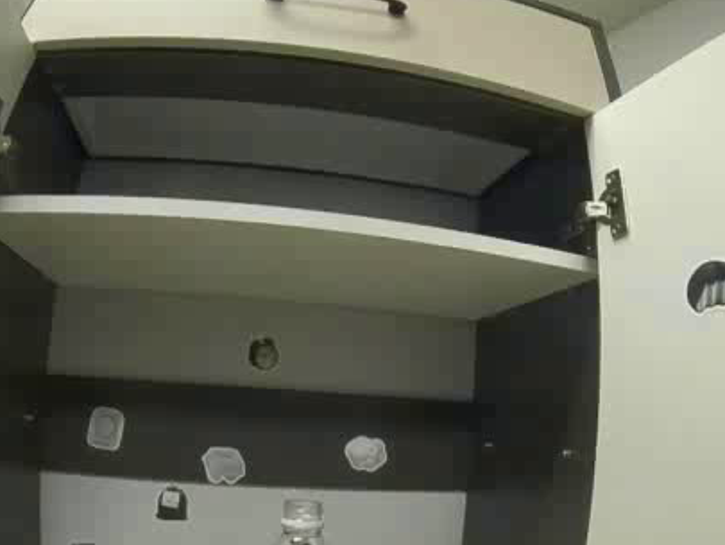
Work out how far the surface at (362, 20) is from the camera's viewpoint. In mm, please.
430 mm
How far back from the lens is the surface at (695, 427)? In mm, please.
284 mm
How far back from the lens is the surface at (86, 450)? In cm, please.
52.5 cm
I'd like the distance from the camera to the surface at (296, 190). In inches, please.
25.9 in
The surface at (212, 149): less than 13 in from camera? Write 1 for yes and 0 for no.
0
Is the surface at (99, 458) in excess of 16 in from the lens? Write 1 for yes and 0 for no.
1
